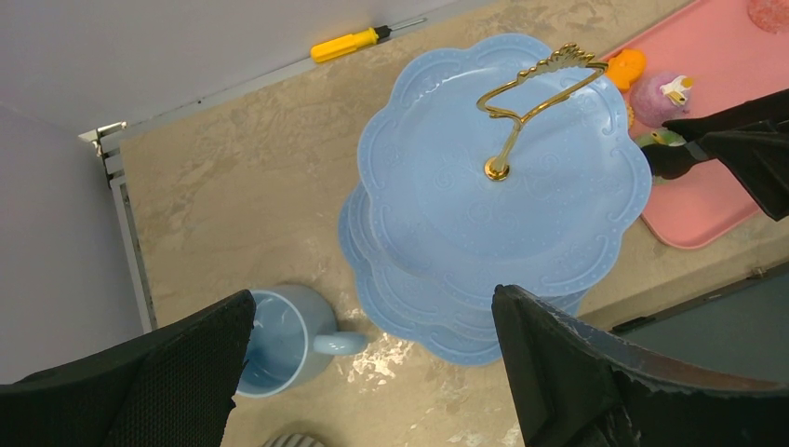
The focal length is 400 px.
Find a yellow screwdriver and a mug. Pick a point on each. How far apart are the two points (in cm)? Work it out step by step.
Yellow screwdriver: at (352, 42), depth ≈ 48.1 cm
Mug: at (283, 348), depth ≈ 41.1 cm
Offset in the image plane ≈ 35.4 cm
Depth offset = 48.1 - 41.1 = 7.0 cm
Distance = √(offset in the image plane² + depth offset²) = √(35.4² + 7.0²) = 36.1 cm
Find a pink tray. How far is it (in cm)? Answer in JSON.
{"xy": [708, 44], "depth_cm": 43.7}
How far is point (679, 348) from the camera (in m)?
0.36
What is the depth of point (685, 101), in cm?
39.4
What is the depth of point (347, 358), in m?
0.42
